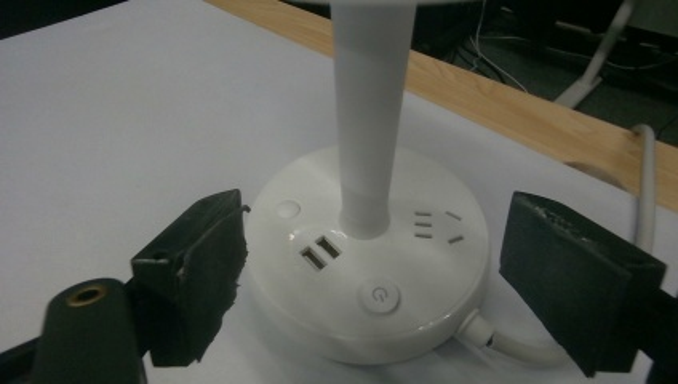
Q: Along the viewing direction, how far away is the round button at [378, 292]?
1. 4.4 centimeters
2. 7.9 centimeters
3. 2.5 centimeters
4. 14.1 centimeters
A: 4
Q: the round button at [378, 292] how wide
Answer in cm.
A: 1.6 centimeters.
